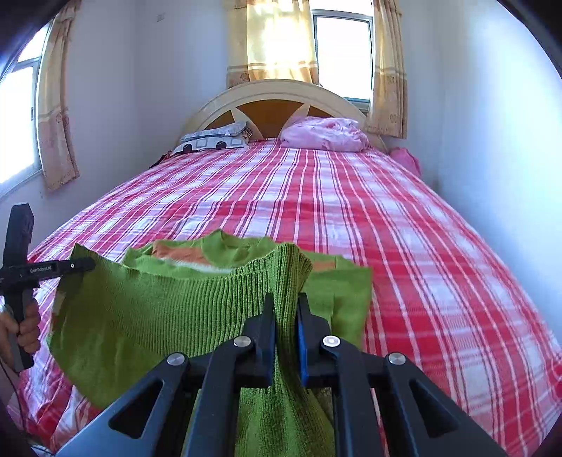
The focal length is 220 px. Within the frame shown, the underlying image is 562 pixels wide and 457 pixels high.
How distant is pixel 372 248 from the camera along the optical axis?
1.268 ft

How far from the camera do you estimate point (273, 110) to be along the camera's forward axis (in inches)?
61.03

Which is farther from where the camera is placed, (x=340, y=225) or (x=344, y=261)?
(x=340, y=225)

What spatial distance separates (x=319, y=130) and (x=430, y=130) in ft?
3.879

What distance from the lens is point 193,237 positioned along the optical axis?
43.6 centimetres

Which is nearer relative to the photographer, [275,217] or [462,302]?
[462,302]

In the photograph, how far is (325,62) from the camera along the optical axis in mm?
1353

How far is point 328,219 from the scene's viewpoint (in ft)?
1.582

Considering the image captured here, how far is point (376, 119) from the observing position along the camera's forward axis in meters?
1.422

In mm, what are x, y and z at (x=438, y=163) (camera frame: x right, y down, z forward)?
(1521, -755, 1604)

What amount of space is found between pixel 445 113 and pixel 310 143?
147.2cm

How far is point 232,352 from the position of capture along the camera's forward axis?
0.220 ft

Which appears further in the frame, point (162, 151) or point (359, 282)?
point (162, 151)

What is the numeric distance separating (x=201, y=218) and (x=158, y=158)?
6.496 feet

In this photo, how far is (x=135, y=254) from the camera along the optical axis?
0.364m

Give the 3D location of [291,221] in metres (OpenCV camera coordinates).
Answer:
(0.018, -0.044, 0.482)

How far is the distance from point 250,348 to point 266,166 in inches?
35.54

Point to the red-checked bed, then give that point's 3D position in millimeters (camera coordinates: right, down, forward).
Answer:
[404, 218], at (305, -57, 479)
